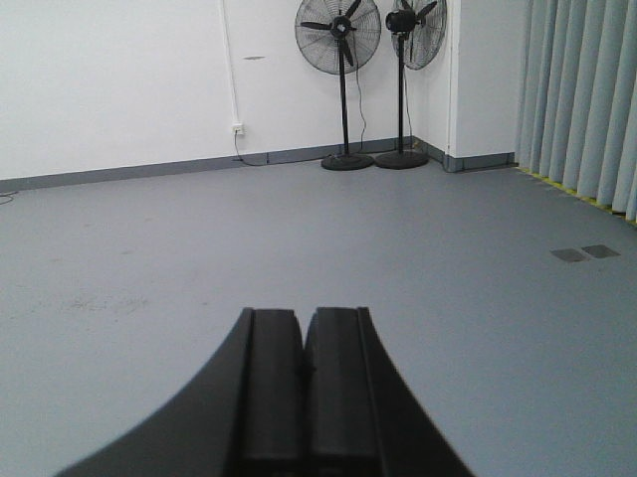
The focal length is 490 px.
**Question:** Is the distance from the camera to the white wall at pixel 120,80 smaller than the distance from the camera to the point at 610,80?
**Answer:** No

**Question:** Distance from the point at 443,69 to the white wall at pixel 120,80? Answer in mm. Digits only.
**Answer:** 2201

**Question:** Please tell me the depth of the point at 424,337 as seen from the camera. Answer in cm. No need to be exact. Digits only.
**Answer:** 163

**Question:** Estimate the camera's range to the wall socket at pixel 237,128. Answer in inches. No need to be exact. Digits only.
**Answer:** 144

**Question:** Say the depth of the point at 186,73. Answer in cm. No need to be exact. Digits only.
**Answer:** 351

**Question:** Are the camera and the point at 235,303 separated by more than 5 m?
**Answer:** No

